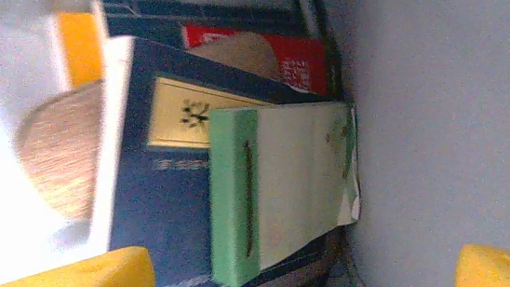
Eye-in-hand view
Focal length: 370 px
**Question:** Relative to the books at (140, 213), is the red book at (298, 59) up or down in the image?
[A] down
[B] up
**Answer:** [B] up

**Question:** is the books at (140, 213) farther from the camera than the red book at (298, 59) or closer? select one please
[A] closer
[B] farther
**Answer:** [A] closer

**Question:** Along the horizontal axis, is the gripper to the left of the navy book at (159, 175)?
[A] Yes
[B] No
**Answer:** [B] No

